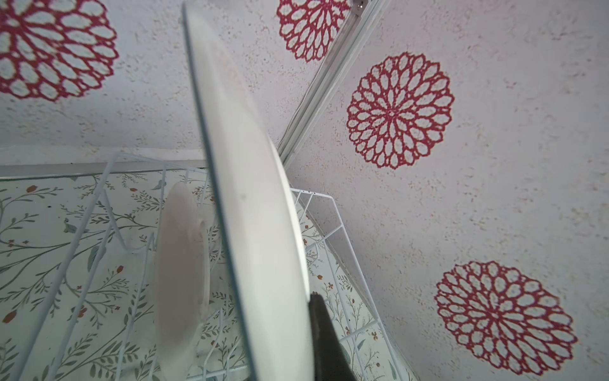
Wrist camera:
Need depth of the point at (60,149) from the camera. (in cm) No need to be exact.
33
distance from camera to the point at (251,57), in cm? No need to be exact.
39
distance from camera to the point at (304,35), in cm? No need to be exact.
42
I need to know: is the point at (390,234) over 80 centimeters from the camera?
no
